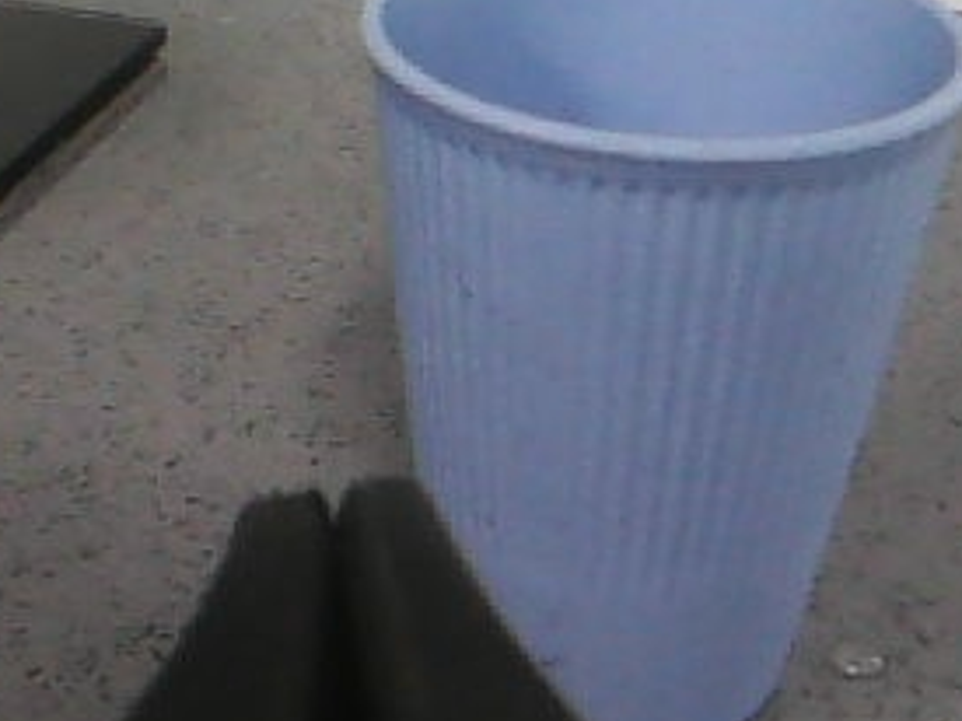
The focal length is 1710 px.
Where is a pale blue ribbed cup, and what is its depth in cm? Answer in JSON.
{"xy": [669, 141], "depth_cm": 20.1}
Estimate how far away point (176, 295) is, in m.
0.38
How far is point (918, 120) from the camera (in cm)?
20.7
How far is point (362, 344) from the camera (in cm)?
36.2
